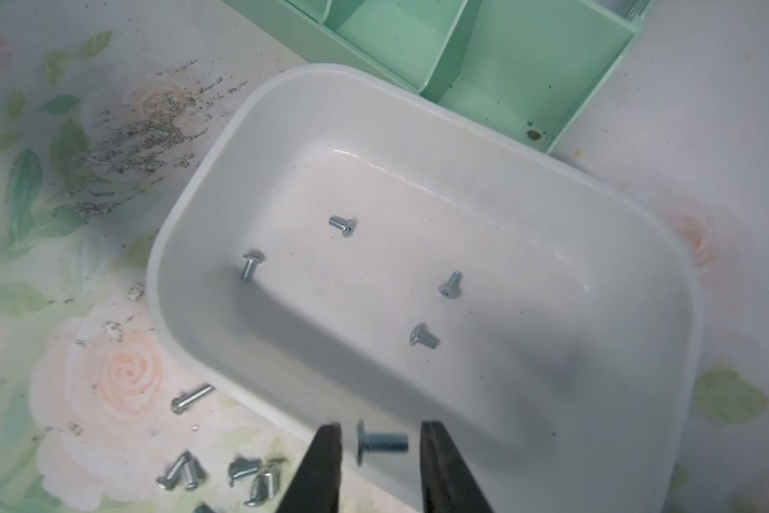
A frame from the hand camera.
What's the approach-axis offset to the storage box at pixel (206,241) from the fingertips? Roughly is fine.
11 centimetres more.

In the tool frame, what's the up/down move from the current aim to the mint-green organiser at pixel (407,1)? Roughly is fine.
12 centimetres up in the wrist view.

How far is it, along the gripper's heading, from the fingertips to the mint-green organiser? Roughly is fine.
22 centimetres along the approach axis.

